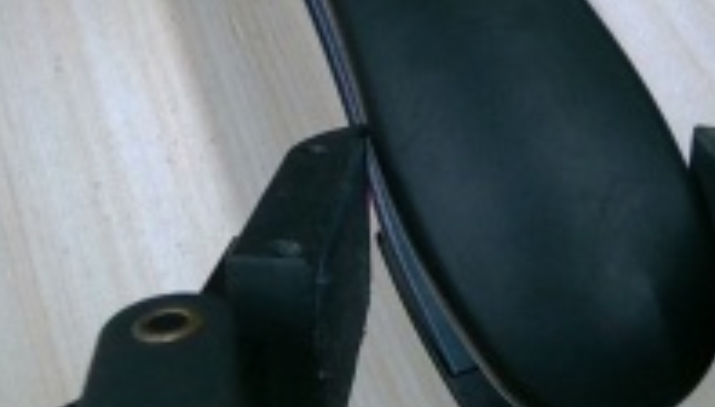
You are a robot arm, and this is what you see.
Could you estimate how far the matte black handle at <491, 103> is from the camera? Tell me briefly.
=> Depth: 3.8 in.
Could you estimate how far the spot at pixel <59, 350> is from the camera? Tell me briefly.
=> Depth: 7.9 in.
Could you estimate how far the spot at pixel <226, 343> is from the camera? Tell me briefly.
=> Depth: 2.7 in.
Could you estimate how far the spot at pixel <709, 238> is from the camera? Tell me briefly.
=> Depth: 3.5 in.
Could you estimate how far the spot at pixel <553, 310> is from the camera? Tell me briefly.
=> Depth: 3.5 in.
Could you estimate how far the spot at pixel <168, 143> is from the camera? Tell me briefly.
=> Depth: 8.2 in.
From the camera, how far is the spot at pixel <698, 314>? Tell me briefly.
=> About 3.5 in from the camera.
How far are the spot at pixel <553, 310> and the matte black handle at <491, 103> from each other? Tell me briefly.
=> Approximately 1.0 in.
